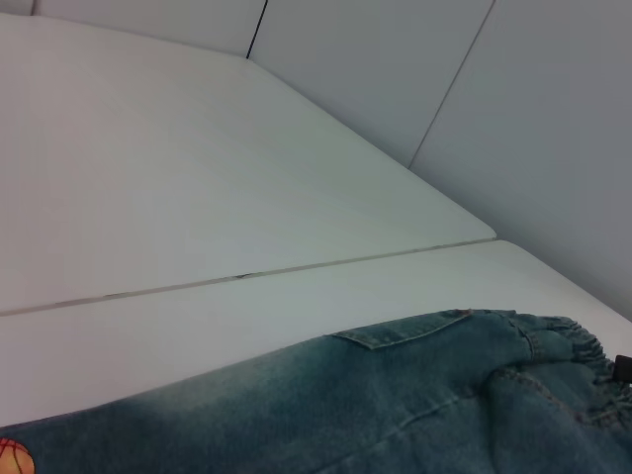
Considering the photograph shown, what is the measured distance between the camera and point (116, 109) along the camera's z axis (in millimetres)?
650

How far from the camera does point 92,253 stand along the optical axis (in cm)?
41.3

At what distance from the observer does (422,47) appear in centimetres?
89.0

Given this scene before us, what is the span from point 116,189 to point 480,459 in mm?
344

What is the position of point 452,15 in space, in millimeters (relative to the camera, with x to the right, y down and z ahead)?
(191, -312, 857)

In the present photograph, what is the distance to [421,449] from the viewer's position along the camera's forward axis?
368mm

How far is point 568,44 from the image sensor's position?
766 mm

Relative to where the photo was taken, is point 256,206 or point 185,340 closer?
point 185,340

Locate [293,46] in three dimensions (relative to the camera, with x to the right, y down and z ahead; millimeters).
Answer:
(-39, -327, 1038)

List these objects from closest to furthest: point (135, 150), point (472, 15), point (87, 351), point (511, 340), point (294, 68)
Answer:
point (87, 351)
point (511, 340)
point (135, 150)
point (472, 15)
point (294, 68)

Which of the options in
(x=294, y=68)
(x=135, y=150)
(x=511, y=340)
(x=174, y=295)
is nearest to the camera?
(x=174, y=295)

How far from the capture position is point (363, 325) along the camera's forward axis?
1.554 feet

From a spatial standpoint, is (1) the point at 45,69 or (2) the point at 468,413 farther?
(1) the point at 45,69

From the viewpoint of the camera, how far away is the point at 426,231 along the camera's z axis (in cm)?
71.2

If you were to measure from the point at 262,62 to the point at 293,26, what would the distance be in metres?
0.091

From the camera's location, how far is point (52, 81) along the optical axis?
25.39 inches

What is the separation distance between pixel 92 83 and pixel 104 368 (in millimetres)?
454

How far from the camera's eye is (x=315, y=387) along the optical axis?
14.62 inches

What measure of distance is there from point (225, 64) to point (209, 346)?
72.1cm

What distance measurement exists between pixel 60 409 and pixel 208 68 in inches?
28.85

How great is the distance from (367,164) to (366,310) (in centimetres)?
38.4

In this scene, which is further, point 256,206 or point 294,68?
point 294,68

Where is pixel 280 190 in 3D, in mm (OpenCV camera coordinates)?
(-38, -50, 640)
